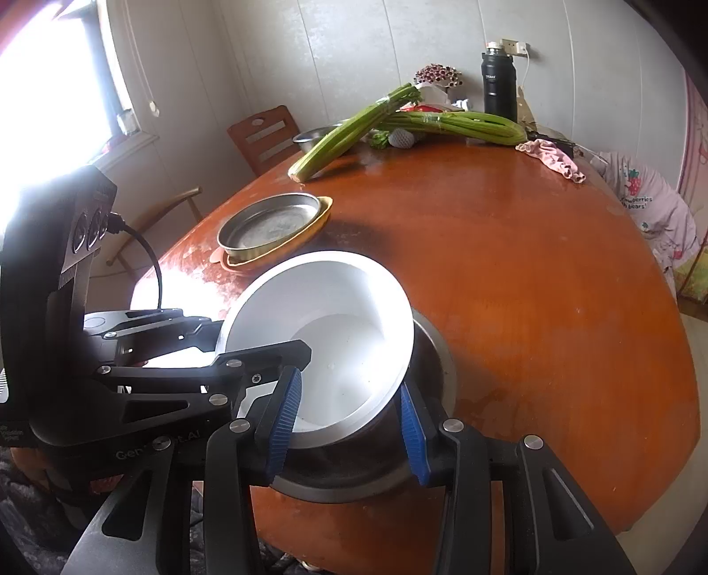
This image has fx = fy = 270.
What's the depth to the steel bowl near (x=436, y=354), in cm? roughly 15.6 cm
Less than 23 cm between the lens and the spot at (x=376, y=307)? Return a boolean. true
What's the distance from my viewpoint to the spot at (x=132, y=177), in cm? roughly 76.1 cm
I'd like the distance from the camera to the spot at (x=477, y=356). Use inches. roughly 7.7 in
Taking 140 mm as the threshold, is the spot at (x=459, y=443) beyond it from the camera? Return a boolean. false
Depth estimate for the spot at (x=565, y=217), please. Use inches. roughly 11.6 in
